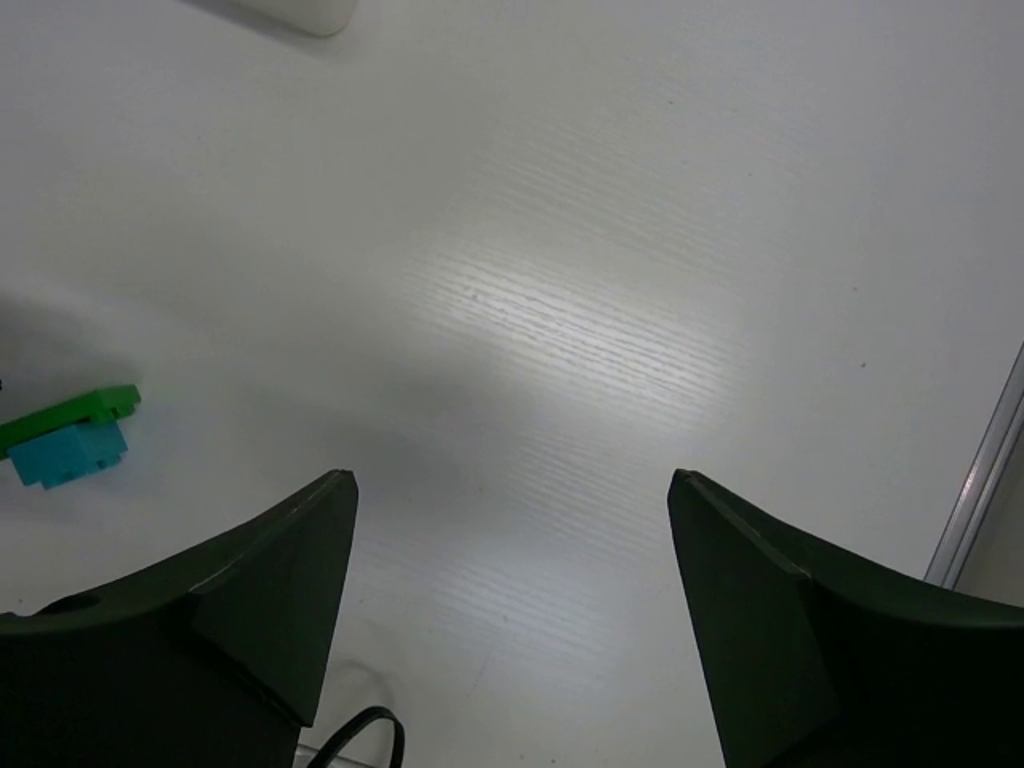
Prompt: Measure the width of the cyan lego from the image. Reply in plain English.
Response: The breadth of the cyan lego is about 0.023 m.

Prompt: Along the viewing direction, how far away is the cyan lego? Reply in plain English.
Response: The distance between the lens and the cyan lego is 0.280 m.

